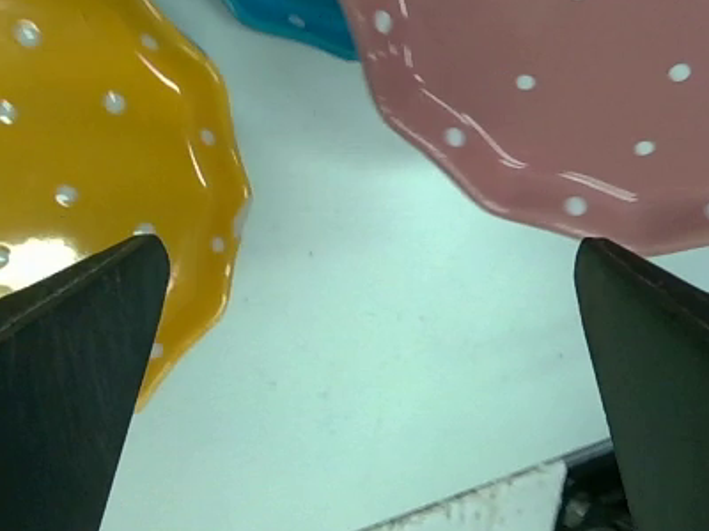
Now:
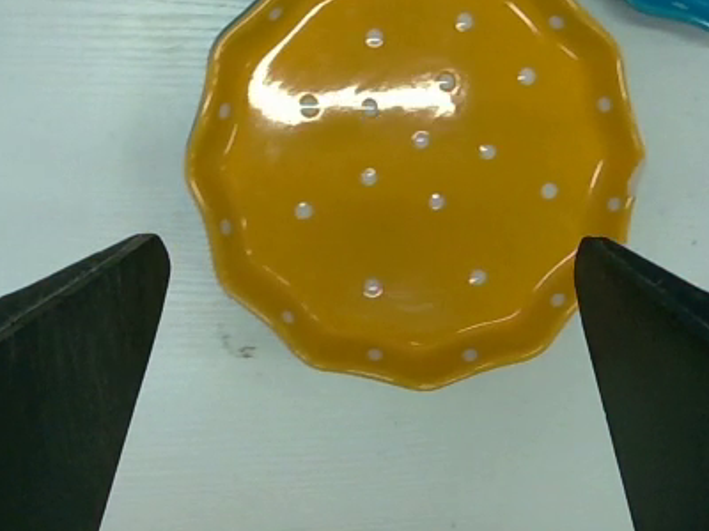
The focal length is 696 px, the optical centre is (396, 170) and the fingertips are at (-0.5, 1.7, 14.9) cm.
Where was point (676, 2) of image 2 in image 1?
[291, 17]
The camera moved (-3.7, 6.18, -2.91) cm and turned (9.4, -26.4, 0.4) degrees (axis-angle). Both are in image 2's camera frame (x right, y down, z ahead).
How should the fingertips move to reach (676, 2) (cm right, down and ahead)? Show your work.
Match in image 1: (291, 17)
Lens distortion: small
Without the rotation = (291, 17) rotated by (-9.4, 26.4, -0.4) degrees = (618, 132)
Shift in y = 132 - 2 = 130 px
Pixels from centre = 132 - 170 = -38 px
Depth = (focal length * move down - pixels from centre * move ahead) / shift = (696 * 6.18 - (-38) * (-2.91)) / 130 = (4301.28 - 110.58) / 130 = 4190.7 / 130 = 32.2 cm
Right of the camera: about 13.1 cm
Down from the camera: about -7.9 cm
Offset = (right, down, depth) - fingertips = (13.1, -7.9, 32.2) - (-0.5, 1.7, 14.9) = (13.6, -9.6, 17.3) cm
Is that point where the fingertips would close? no
